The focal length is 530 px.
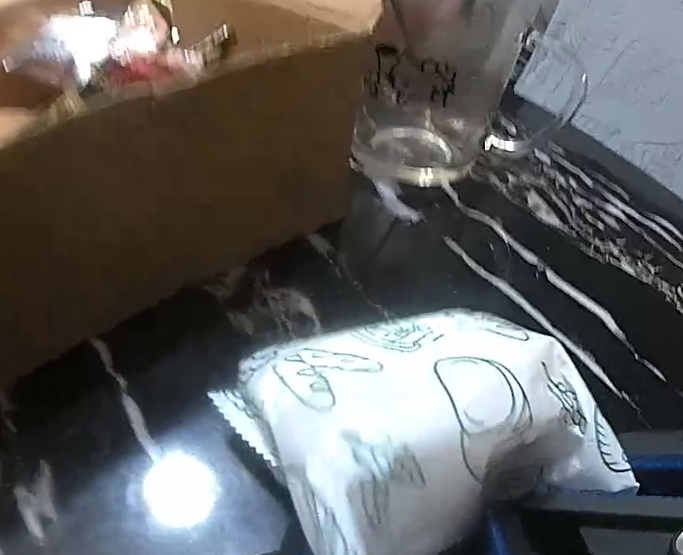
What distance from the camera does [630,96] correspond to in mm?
578

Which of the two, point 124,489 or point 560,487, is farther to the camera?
point 124,489

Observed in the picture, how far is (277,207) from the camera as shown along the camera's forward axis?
7.98 inches

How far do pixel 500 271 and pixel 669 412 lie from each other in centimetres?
9.4

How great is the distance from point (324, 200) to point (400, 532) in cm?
15.6

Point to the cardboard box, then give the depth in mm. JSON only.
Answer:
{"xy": [59, 209], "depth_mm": 135}

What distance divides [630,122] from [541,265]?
49.0 cm

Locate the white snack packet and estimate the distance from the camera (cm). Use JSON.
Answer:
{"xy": [418, 448], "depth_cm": 9.3}

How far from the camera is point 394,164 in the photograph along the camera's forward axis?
0.260 metres

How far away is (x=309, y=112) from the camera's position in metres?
0.183

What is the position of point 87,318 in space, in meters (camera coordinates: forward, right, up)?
(0.168, -0.089, -0.011)

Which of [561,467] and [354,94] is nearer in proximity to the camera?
[561,467]

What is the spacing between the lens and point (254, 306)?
0.193m

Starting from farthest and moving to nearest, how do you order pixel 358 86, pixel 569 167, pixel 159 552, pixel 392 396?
pixel 569 167 → pixel 358 86 → pixel 159 552 → pixel 392 396

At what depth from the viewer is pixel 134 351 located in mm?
173

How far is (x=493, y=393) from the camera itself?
4.05 inches

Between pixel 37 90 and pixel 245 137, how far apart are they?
0.241 m

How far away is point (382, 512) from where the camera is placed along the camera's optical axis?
0.287ft

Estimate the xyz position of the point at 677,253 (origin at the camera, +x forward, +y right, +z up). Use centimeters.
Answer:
(25.6, 18.9, 2.2)
